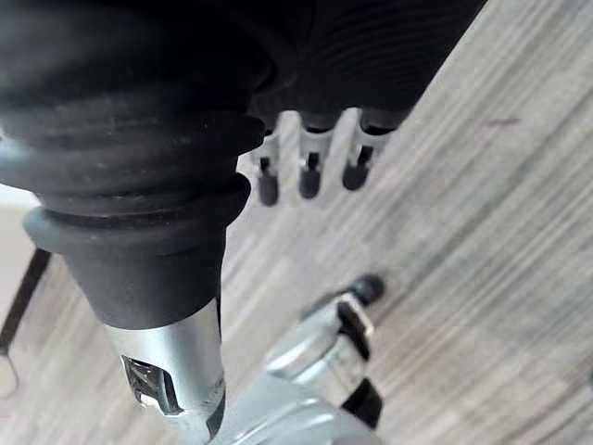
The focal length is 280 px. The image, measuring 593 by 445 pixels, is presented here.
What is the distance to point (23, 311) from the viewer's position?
863 mm

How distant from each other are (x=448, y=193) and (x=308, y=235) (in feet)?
0.818

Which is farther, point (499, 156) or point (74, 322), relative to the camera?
point (74, 322)

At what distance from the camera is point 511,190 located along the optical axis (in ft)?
1.418

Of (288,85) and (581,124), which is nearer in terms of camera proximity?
(288,85)

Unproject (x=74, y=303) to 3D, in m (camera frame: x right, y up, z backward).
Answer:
(-0.611, -0.197, -0.791)

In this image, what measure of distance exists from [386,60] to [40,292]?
1112 mm

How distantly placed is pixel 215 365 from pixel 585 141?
0.577 metres

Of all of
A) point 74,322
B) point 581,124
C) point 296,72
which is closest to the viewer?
point 296,72

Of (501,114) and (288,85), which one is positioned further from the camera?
(501,114)

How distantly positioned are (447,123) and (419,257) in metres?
0.223

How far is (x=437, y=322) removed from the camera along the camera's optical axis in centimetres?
47.4

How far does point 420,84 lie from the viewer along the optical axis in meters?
0.079

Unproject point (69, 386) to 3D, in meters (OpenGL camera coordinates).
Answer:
(-0.648, -0.446, -0.812)

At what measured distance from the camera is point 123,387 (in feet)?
2.434

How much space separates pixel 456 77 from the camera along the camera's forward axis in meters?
0.445

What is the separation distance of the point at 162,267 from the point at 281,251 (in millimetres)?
493

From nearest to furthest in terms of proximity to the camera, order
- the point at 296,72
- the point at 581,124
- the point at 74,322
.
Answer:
the point at 296,72
the point at 581,124
the point at 74,322

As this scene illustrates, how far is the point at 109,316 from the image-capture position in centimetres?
7.1

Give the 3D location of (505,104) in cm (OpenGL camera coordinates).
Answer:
(33.1, 19.9, -42.5)

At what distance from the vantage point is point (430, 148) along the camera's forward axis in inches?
18.29

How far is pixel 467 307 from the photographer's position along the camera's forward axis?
1.505ft

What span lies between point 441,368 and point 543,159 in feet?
1.200
